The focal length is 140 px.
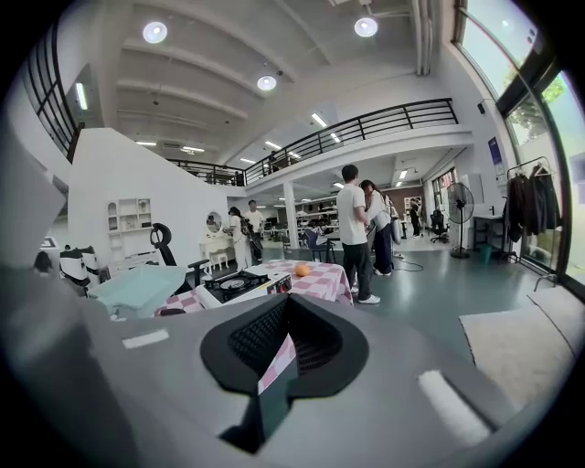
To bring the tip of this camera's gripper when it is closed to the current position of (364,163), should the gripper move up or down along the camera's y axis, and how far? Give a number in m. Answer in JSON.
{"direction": "up", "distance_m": 1.910}

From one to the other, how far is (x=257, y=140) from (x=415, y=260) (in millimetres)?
7420

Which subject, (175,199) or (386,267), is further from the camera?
(175,199)

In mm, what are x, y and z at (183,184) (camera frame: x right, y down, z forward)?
(-2689, -1103, 2797)

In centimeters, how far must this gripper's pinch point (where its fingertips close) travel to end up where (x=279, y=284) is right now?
46.5

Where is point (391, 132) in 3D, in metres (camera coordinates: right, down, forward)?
(2.587, -2.514, 2.666)

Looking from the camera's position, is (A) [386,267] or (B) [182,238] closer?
(A) [386,267]

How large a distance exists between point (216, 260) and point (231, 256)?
0.491 meters

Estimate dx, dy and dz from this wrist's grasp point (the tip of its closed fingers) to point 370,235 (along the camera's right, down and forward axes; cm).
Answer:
(115.9, 4.4, 175.1)

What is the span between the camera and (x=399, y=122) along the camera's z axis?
2.444 meters

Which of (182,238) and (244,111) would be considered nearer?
(182,238)

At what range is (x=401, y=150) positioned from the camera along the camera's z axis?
2427mm

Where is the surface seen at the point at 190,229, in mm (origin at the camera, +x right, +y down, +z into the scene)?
(-2497, 28, 2943)

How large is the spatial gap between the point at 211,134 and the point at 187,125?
4.686ft

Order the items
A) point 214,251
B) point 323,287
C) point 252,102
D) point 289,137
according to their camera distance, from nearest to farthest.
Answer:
point 323,287, point 214,251, point 252,102, point 289,137

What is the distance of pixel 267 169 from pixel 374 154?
14.083ft

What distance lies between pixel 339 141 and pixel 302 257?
3.548m

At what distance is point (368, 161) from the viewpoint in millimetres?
3273

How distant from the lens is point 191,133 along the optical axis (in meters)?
5.323

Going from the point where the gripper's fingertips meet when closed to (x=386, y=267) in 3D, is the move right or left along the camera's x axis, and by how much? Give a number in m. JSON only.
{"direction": "right", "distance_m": 1.590}

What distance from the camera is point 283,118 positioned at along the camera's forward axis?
14.999ft

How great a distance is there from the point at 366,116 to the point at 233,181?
18.875ft

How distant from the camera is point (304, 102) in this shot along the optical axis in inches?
154.86

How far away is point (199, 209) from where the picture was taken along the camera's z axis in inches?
124.84

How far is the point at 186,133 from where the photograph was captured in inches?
202.98

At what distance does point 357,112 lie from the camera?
3.036 metres

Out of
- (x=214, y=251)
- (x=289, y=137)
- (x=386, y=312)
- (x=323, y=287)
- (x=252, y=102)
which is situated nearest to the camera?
(x=323, y=287)
